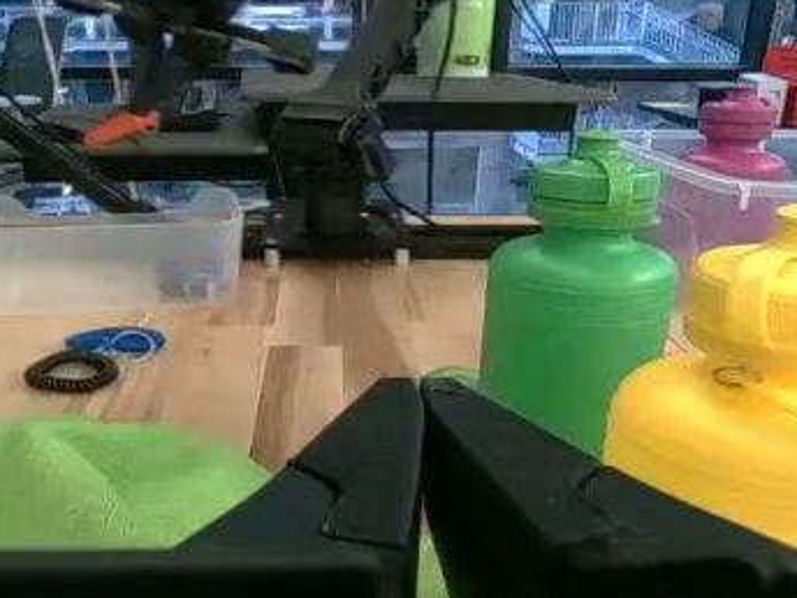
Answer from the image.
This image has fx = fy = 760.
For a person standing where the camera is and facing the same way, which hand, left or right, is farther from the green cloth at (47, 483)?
Right
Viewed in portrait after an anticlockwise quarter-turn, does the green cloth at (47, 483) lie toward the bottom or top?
Bottom
